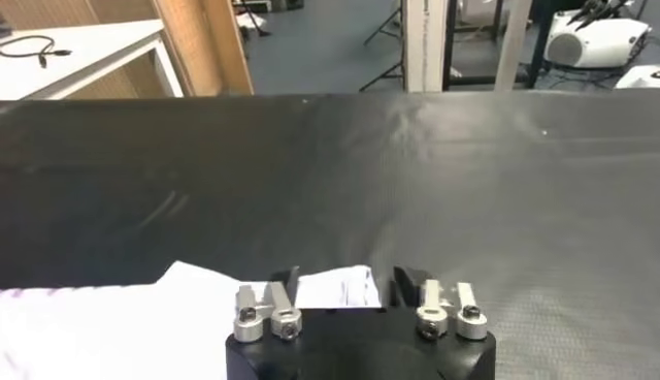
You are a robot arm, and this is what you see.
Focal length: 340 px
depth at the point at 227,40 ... 2090 mm.
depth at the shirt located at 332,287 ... 252 mm.
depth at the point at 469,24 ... 2993 mm.
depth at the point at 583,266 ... 227 mm.
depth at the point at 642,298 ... 206 mm.
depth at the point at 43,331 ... 229 mm.
